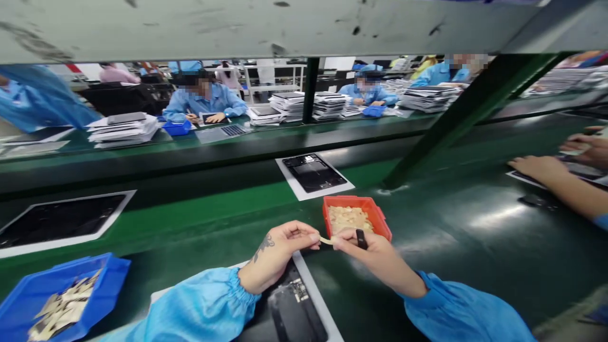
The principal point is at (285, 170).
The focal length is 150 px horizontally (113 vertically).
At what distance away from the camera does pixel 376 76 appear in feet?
4.247

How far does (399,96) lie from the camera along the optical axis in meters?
1.361

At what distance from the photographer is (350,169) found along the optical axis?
23.21 inches

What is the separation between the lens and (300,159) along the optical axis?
654 mm

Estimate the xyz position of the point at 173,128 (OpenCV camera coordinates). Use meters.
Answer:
(-0.640, -0.316, 0.860)

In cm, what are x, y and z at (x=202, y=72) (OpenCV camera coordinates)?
(-53.3, -83.1, 97.1)

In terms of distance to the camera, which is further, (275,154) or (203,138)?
(203,138)

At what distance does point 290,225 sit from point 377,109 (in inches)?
46.77

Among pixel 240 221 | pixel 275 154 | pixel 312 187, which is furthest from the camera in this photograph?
pixel 275 154

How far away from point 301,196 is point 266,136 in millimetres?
745

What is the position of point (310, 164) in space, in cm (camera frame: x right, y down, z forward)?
(10.5, -2.9, 62.2)

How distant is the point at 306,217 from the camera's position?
41.0 cm

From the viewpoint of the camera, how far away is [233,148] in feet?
3.566

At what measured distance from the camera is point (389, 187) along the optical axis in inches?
19.35

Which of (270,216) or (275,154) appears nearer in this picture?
(270,216)

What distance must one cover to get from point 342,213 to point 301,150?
40.9cm

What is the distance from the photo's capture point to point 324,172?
1.911 ft

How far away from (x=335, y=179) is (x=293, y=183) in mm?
157

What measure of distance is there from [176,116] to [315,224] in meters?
1.277

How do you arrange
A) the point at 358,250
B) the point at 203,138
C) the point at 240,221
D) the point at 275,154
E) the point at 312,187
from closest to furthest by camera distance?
the point at 358,250
the point at 240,221
the point at 312,187
the point at 275,154
the point at 203,138

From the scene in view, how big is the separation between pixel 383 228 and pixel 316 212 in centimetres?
15.8

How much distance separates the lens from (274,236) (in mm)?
236

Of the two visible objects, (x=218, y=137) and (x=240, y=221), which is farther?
(x=218, y=137)
